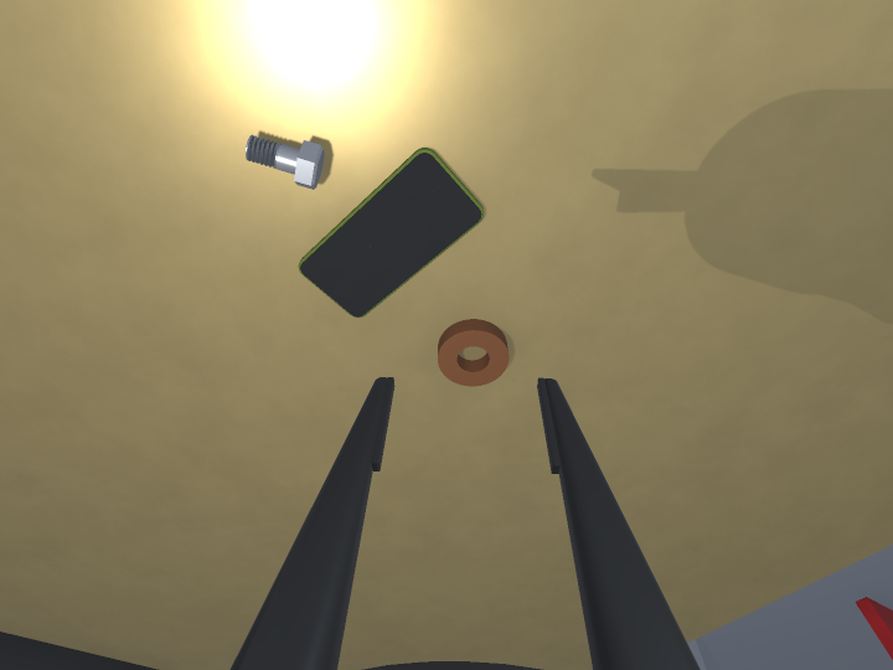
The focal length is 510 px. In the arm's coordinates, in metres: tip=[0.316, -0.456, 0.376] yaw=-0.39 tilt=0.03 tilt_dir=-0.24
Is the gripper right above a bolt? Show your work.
Bolt: pixel (288, 159)
Where the gripper would land: (454, 145)
Offset right in the image ≈ -0.125 m
Offset up in the image ≈ -0.002 m
Image right, in the arm's axes = (cos(yaw), sin(yaw)) = (cos(-0.39), sin(-0.39)) = (0.925, -0.380)
Image up, in the arm's axes = (-sin(yaw), cos(yaw)) = (0.380, 0.925)
Move = offset right × image right + offset up × image up = -0.125 × (0.925, -0.380) + (-0.002) × (0.380, 0.925) = (-0.116, 0.046) m
Goal = tip + move = (0.316, -0.456) + (-0.116, 0.046) = (0.200, -0.410) m
Length of the move = √((-0.116)² + 0.046²) = 0.125 m
Lined up (within 0.02 m)? 0.125 ≥ 0.02, so no
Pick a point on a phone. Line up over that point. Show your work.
Phone: pixel (392, 233)
Where the gripper would land: (454, 145)
Offset right in the image ≈ -0.053 m
Offset up in the image ≈ -0.071 m
Image right, in the arm's axes = (cos(yaw), sin(yaw)) = (cos(-0.39), sin(-0.39)) = (0.925, -0.380)
Image up, in the arm's axes = (-sin(yaw), cos(yaw)) = (0.380, 0.925)
Move = offset right × image right + offset up × image up = -0.053 × (0.925, -0.380) + (-0.071) × (0.380, 0.925) = (-0.076, -0.046) m
Goal = tip + move = (0.316, -0.456) + (-0.076, -0.046) = (0.240, -0.502) m
Length of the move = √((-0.076)² + (-0.046)²) = 0.089 m
Lined up to begin with (within 0.02 m)? 0.089 ≥ 0.02, so no
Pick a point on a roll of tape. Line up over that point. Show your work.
Roll of tape: pixel (473, 367)
Where the gripper would land: (454, 145)
Offset right in the image ≈ 0.017 m
Offset up in the image ≈ -0.215 m
Image right, in the arm's axes = (cos(yaw), sin(yaw)) = (cos(-0.39), sin(-0.39)) = (0.925, -0.380)
Image up, in the arm's axes = (-sin(yaw), cos(yaw)) = (0.380, 0.925)
Move = offset right × image right + offset up × image up = 0.017 × (0.925, -0.380) + (-0.215) × (0.380, 0.925) = (-0.066, -0.205) m
Goal = tip + move = (0.316, -0.456) + (-0.066, -0.205) = (0.250, -0.661) m
Length of the move = √((-0.066)² + (-0.205)²) = 0.215 m
Lined up to begin with (within 0.02 m)? 0.215 ≥ 0.02, so no
